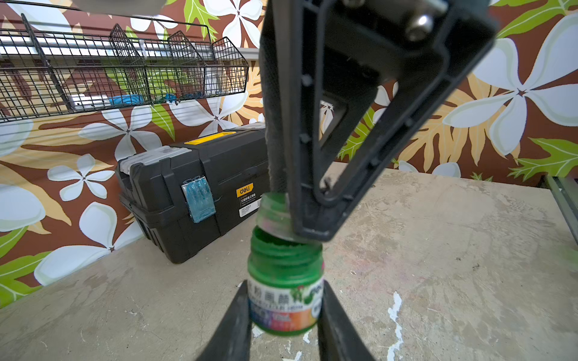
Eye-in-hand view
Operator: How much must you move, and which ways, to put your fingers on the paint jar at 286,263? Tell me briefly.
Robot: 0 cm left, 3 cm up and 1 cm back.
